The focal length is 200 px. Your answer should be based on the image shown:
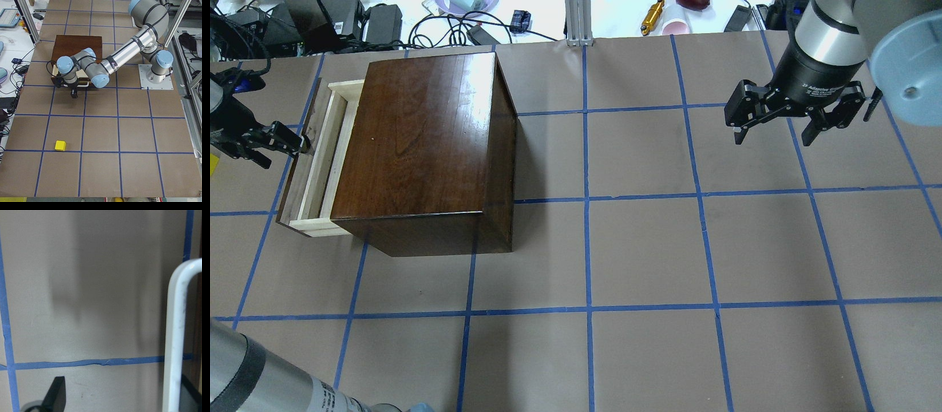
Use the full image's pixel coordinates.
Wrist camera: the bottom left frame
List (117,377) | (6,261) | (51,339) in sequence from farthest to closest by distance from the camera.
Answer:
(117,377) → (51,339) → (6,261)

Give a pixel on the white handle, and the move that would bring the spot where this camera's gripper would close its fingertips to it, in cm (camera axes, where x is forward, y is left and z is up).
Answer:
[175, 337], offset (0.7, -5.0, 3.6)

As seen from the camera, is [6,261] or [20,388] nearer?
[6,261]

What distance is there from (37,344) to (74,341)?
0.166 feet

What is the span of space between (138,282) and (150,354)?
4.31 inches

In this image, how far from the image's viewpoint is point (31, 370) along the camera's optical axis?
0.905ft

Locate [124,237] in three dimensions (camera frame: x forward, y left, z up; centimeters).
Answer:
(25.0, -3.0, 9.4)

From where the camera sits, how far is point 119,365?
0.942ft

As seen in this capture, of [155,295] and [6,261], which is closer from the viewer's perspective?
[6,261]

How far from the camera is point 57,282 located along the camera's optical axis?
0.254m

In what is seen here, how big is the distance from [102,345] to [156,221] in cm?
18.0

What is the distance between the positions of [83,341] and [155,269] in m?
0.139

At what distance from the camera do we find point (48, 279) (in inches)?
9.93

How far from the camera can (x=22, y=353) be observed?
270 millimetres

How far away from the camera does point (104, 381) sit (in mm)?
291

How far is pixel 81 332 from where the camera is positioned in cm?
27.1

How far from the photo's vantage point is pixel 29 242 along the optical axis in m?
0.241

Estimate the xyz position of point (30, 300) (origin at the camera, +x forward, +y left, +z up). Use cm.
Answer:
(25.5, 9.2, 1.5)
